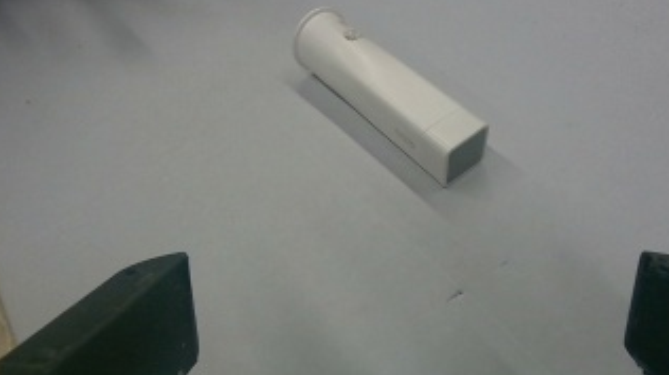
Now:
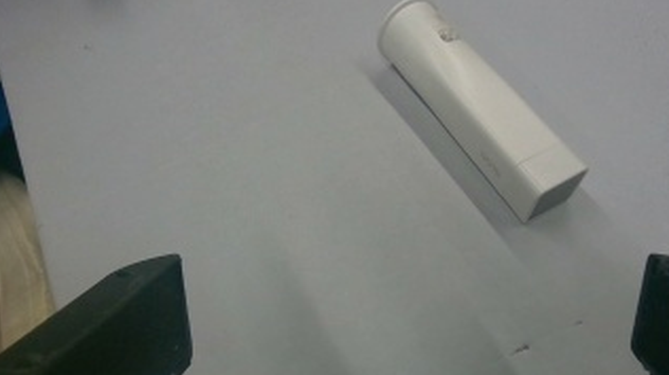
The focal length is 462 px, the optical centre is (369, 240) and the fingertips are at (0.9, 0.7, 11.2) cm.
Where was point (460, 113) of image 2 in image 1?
[371, 99]
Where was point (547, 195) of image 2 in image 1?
[455, 154]
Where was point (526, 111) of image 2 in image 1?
[427, 86]
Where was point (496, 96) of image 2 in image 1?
[400, 78]
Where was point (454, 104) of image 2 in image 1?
[365, 92]
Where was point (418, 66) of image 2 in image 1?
[330, 67]
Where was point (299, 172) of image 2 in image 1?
[237, 177]
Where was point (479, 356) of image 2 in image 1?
[419, 307]
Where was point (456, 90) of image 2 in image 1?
[365, 79]
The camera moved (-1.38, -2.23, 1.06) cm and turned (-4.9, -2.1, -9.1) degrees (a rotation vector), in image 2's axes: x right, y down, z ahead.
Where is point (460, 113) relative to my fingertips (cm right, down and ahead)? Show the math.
In image 1: (371, 99)
Lens distortion: small
With the camera's turn undone = (371, 99) rotated by (4.9, 2.1, 9.1) degrees = (414, 58)
Disparity in y = 58 − 113 = -55 px
Pixels from centre = 58 − 240 = -182 px
Depth = (focal length × move down − pixels from centre × move ahead) ÷ disparity = (462 × (-2.23) − (-182) × 1.06) ÷ (-55) = (-1030.26 − (-192.92)) ÷ (-55) = -837.34 ÷ (-55) = 15.2 cm
Right of the camera = (x − centre x) × depth ÷ focal length = (460 − 369) × 15.2 ÷ 462 = 3.0 cm
Down from the camera = (y − centre y) × depth ÷ focal length = (113 − 240) × 15.2 ÷ 462 = -4.2 cm
From the fingertips = (right, down, depth) − fingertips = (3.0, -4.2, 15.2) − (0.9, 0.7, 11.2) = (2.1, -4.9, 4.0) cm
Between the fingers? no
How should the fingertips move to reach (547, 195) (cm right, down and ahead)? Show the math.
In image 1: (455, 154)
Lens distortion: small
With the camera's turn undone = (455, 154) rotated by (4.9, 2.1, 9.1) degrees = (490, 128)
Disparity in y = 128 − 195 = -67 px
Pixels from centre = 128 − 240 = -112 px
Depth = (focal length × move down − pixels from centre × move ahead) ÷ disparity = (462 × (-2.23) − (-112) × 1.06) ÷ (-67) = (-1030.26 − (-118.72)) ÷ (-67) = -911.54 ÷ (-67) = 13.6 cm
Right of the camera = (x − centre x) × depth ÷ focal length = (547 − 369) × 13.6 ÷ 462 = 5.2 cm
Down from the camera = (y − centre y) × depth ÷ focal length = (195 − 240) × 13.6 ÷ 462 = -1.3 cm
From the fingertips = (right, down, depth) − fingertips = (5.2, -1.3, 13.6) − (0.9, 0.7, 11.2) = (4.3, -2.0, 2.4) cm
Between the fingers? no
